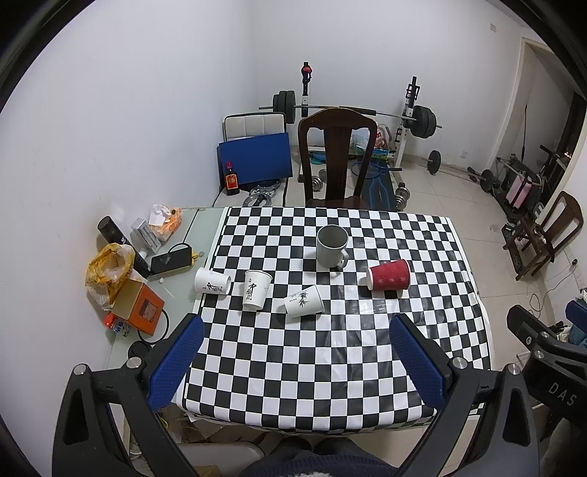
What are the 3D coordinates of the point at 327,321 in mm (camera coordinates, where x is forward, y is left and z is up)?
(581, -87, -199)

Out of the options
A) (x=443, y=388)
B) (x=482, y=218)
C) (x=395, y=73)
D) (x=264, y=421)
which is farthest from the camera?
(x=482, y=218)

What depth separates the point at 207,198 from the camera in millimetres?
1257

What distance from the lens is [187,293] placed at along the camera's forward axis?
2.103 ft

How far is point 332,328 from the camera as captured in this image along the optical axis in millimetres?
569

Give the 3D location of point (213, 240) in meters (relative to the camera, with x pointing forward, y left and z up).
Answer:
(0.764, 0.289, 0.028)

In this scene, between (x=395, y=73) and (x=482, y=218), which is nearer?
(x=395, y=73)

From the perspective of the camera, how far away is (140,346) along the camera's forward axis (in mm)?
501

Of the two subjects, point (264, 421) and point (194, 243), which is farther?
point (194, 243)

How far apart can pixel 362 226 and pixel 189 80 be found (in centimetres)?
105.3

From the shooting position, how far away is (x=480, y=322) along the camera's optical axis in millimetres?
523

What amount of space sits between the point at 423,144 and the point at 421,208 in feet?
3.304

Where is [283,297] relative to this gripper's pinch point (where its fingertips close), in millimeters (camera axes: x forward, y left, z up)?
(501, 32, -104)

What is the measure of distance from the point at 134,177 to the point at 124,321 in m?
0.484

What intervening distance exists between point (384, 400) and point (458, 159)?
10.273 ft

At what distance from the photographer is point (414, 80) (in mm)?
1448

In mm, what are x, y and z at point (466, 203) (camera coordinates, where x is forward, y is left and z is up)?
(2020, -1981, 513)

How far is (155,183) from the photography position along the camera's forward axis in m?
0.745

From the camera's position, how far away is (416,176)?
2.295 metres

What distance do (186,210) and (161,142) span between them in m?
0.320

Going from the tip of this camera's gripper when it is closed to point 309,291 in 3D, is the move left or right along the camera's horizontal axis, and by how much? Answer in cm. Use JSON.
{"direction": "right", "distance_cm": 3.7}

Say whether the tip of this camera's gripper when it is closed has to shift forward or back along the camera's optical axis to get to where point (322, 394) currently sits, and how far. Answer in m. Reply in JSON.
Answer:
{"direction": "forward", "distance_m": 0.331}

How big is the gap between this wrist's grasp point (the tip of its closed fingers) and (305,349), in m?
0.465

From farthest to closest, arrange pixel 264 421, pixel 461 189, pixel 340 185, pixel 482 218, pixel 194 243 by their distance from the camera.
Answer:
1. pixel 461 189
2. pixel 482 218
3. pixel 340 185
4. pixel 194 243
5. pixel 264 421

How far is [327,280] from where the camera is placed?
65.8cm

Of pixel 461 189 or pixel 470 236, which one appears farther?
pixel 461 189

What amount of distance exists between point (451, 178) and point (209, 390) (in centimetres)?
320.0
